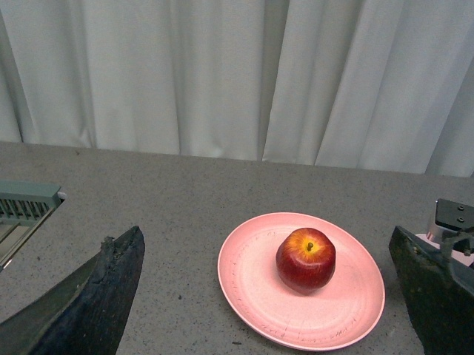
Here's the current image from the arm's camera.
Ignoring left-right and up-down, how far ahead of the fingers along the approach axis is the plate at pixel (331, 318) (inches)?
6.3 in
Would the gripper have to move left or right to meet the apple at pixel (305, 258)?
right
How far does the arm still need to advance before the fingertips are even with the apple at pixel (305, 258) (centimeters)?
19.2 cm
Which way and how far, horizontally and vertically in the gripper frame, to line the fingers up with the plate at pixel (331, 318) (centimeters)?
right by 11.2 cm, then down by 27.3 cm
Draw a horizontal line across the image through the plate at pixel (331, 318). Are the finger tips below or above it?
above
